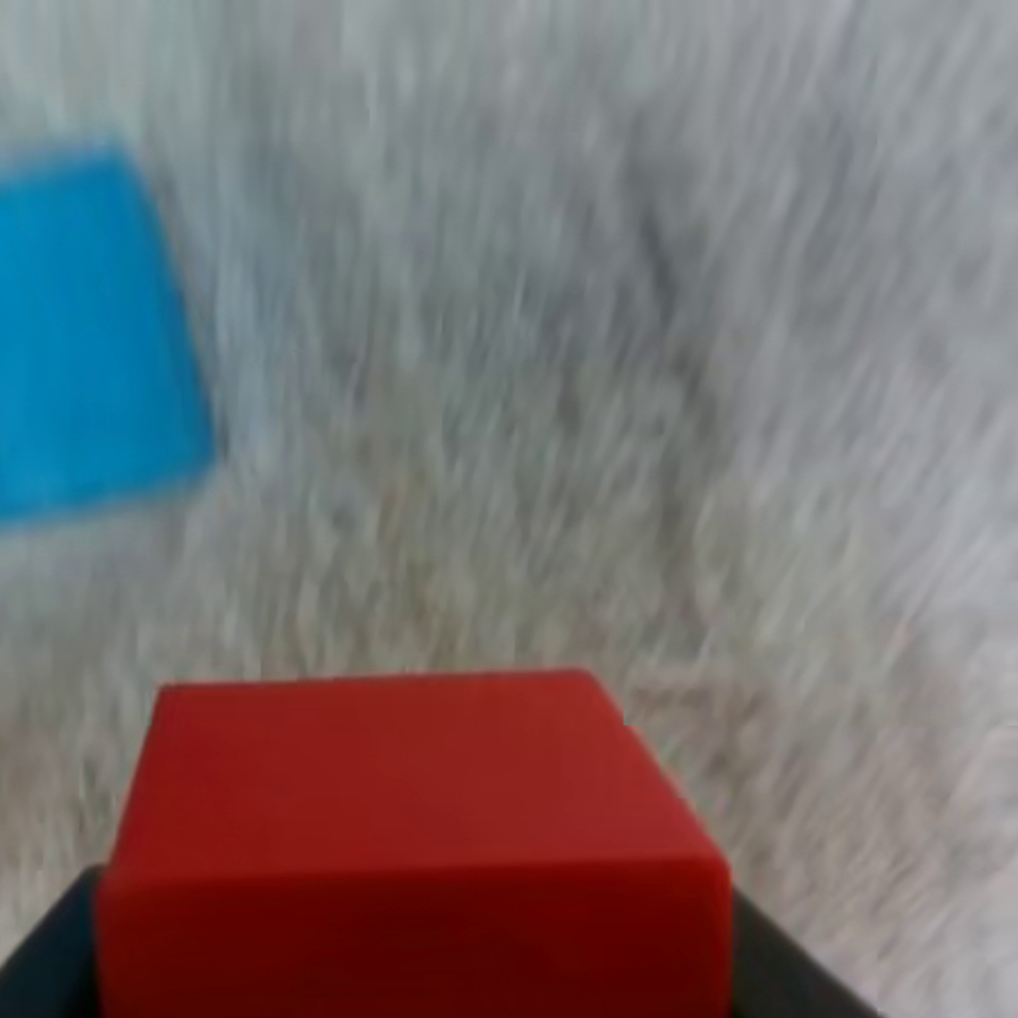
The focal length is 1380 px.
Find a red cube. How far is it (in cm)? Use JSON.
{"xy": [395, 883], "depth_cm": 8.2}
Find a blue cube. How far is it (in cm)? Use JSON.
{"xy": [7, 327], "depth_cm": 16.7}
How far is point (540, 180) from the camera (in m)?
0.21
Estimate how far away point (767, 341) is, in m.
0.21
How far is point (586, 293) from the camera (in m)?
0.21
